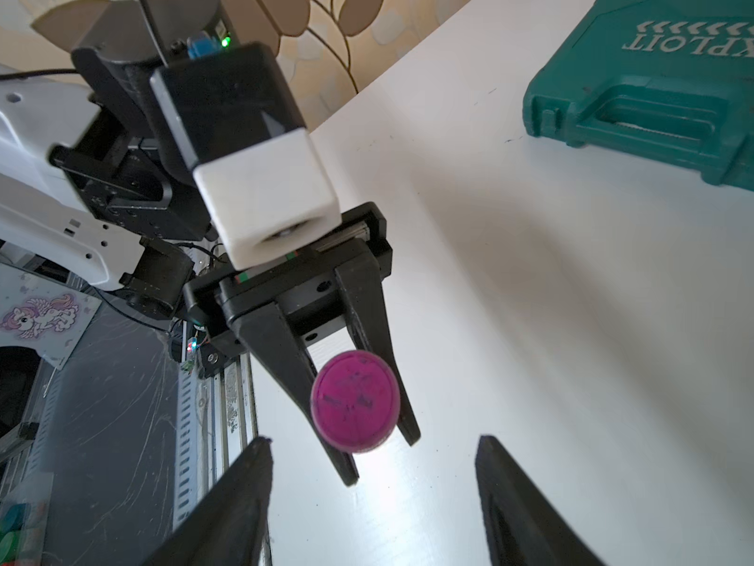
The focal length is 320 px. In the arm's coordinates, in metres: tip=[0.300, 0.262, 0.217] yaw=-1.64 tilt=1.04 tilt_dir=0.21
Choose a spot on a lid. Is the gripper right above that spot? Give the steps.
Lid: at (354, 400)
Going straight down, the gripper lands at: (479, 469)
Error right in the picture ~ -0.015 m
Error up in the picture ~ 0.019 m
Picture right, in the arm's axes = (cos(yaw), sin(yaw)) = (cos(-1.64), sin(-1.64)) = (-0.069, -0.998)
Picture up, in the arm's axes = (-sin(yaw), cos(yaw)) = (0.998, -0.069)
Move = error right * picture right + error up * picture up = -0.015 * (-0.069, -0.998) + 0.019 * (0.998, -0.069) = (0.020, 0.014) m
Target = tip + move = (0.300, 0.262) + (0.020, 0.014) = (0.320, 0.276) m
Distance to move = sqrt(0.020**2 + 0.014**2) = 0.024 m
Lined up (within 0.02 m)? 0.024 >= 0.02, so no
